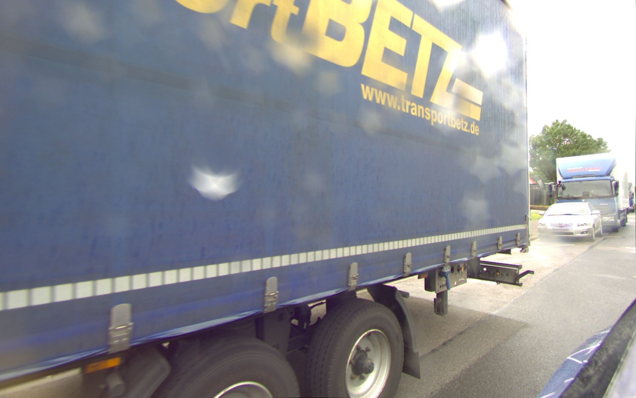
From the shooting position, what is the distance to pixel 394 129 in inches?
87.3

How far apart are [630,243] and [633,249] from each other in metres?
2.11

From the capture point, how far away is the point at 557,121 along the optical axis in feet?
133

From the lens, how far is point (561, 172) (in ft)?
58.1

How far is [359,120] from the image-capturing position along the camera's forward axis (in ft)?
5.88

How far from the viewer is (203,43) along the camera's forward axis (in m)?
1.22

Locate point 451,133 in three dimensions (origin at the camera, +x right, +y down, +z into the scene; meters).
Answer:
(1.15, -0.50, 2.75)

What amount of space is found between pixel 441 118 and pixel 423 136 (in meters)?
0.32

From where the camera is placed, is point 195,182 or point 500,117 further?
point 500,117

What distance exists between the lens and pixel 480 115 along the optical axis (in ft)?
10.2

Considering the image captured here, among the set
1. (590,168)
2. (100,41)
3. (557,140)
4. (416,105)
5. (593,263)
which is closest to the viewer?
(100,41)

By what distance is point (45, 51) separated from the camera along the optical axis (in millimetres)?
1054

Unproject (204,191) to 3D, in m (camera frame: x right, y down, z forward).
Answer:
(-0.40, -0.01, 1.21)

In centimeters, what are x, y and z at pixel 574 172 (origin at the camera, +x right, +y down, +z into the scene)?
(1296, -110, 1631)

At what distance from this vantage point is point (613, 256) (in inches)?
336

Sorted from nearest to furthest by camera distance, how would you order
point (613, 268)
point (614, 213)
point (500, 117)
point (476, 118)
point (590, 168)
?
point (476, 118), point (500, 117), point (613, 268), point (614, 213), point (590, 168)

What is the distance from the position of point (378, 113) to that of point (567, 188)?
19.9m

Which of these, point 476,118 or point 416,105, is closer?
point 416,105

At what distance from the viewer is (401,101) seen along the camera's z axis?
6.68 feet

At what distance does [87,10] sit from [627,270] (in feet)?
31.5

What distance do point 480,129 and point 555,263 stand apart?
6.48 m

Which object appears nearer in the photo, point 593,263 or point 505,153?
point 505,153

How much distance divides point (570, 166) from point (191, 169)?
20541 mm
